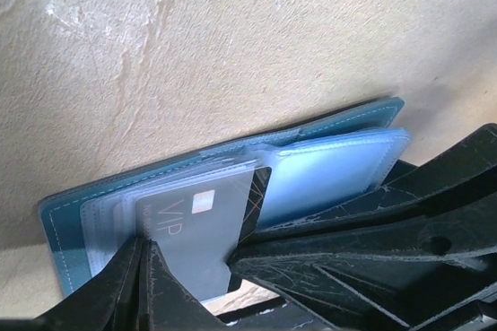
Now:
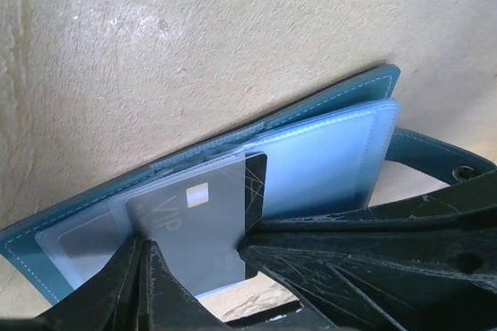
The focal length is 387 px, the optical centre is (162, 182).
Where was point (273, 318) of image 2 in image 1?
[262, 312]
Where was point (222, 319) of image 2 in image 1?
[223, 310]
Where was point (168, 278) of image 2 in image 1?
on the gripper
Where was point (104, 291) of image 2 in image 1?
on the gripper
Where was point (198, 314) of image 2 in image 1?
on the gripper
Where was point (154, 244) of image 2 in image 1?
on the gripper
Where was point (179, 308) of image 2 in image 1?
on the gripper
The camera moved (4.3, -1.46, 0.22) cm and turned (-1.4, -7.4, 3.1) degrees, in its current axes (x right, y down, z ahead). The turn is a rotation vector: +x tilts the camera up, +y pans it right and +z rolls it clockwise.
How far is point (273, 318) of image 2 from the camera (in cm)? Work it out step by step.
Match in image 1: (262, 312)
Lens distortion: small
Corrected for the turn = (262, 312) rotated by (1.4, 7.4, -3.1) degrees = (323, 300)
Disparity in x = 323 − 273 = 50 px
Pixels from centre = 323 − 162 = 161 px
Depth = (focal length × move right − pixels from centre × move ahead) / disparity = (387 × 4.3 − 161 × 0.22) / 50 = (1664.1 − 35.42) / 50 = 1628.68 / 50 = 32.6 cm
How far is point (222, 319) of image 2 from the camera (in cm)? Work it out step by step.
Match in image 1: (223, 310)
Lens distortion: small
Corrected for the turn = (223, 310) rotated by (1.4, 7.4, -3.1) degrees = (282, 298)
Disparity in x = 282 − 222 = 60 px
Pixels from centre = 282 − 162 = 120 px
Depth = (focal length × move right − pixels from centre × move ahead) / disparity = (387 × 4.3 − 120 × 0.22) / 60 = (1664.1 − 26.4) / 60 = 1637.7 / 60 = 27.3 cm
